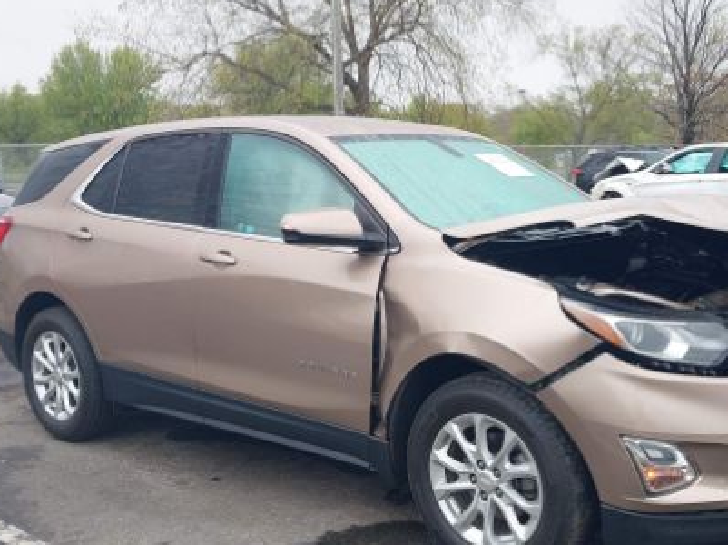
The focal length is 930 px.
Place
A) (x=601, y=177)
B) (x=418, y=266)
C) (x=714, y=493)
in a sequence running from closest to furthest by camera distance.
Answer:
(x=714, y=493) < (x=418, y=266) < (x=601, y=177)

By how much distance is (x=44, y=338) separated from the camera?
529 centimetres

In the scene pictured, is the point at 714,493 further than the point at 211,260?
No

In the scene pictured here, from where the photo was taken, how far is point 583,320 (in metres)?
3.08

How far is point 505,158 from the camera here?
473 cm

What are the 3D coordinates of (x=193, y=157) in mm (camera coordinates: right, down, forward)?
(-831, -560, 4637)

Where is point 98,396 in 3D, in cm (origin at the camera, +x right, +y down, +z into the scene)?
(-141, 66, 501)

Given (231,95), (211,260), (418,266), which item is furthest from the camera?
(231,95)

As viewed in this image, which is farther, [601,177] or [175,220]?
[601,177]

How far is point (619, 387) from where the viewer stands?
2.98 m

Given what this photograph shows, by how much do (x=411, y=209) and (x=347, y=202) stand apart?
288 millimetres

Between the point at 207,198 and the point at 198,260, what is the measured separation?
324 millimetres

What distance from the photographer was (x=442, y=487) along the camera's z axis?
3463 mm

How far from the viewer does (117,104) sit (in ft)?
163

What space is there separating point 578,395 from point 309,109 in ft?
79.6

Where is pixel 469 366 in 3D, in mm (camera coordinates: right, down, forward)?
(389, 346, 3426)

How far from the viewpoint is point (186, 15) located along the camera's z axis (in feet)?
82.3

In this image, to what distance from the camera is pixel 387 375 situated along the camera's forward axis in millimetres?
3603

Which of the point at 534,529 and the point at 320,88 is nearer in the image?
the point at 534,529

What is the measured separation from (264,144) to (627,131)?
48.8 meters

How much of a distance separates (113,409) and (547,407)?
2.85 m

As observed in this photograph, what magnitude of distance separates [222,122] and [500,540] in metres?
2.41

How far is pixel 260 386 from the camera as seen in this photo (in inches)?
162
